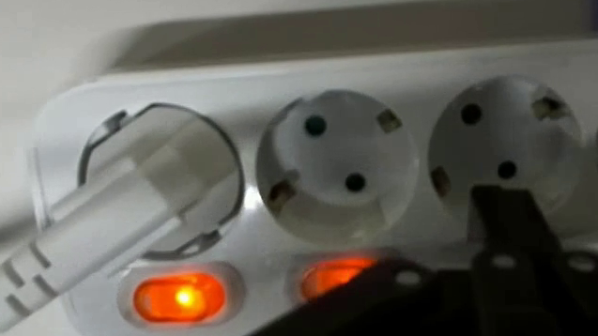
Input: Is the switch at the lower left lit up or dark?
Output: It is lit up, glowing orange.
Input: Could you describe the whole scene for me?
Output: A white power strip lies on a pale surface, with three round sockets in view and a white plug in the left one. Two orange switches glow below the sockets. Dark, blurry gripper parts reach in from the lower right, and a shadow falls above the strip.
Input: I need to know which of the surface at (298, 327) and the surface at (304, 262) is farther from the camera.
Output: surface at (304, 262)
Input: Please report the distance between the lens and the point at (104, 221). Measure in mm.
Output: 152
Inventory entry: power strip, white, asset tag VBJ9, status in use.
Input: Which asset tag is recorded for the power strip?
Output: The recorded asset tag is VBJ9.
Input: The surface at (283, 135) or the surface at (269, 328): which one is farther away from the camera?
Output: surface at (283, 135)
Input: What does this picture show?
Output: It shows a white power strip with round sockets, one of which has a white plug in it, with dark gripper parts in front at the lower right.
